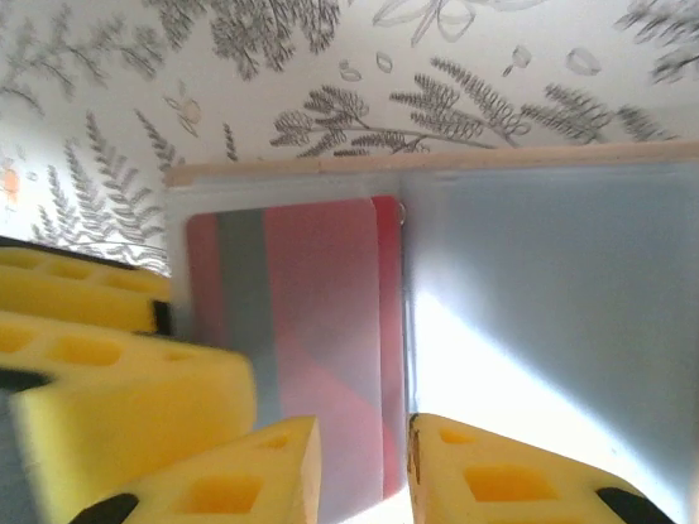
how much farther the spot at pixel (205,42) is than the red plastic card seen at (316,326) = 4.4 centimetres.
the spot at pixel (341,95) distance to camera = 13.4 centimetres.
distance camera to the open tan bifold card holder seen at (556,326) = 10.9 centimetres.
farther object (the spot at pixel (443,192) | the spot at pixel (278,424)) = The spot at pixel (443,192).
